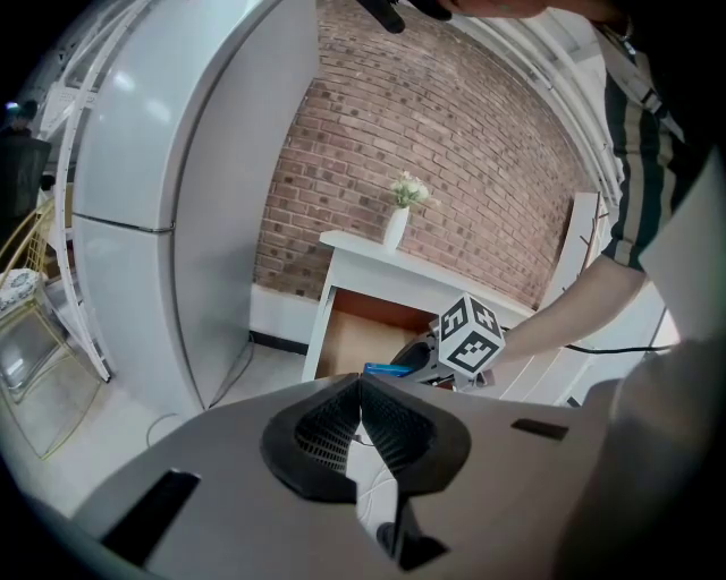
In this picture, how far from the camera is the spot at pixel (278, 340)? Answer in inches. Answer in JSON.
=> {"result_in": 36.7}
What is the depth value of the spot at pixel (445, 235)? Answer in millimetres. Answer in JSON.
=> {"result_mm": 879}
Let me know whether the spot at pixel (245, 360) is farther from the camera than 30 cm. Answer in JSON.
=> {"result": true}
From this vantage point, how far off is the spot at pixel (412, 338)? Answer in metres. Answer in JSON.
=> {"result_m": 0.495}
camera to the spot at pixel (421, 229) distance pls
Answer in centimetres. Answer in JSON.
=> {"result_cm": 85.4}
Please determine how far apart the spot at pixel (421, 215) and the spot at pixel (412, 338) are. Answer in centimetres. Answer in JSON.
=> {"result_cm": 65.1}
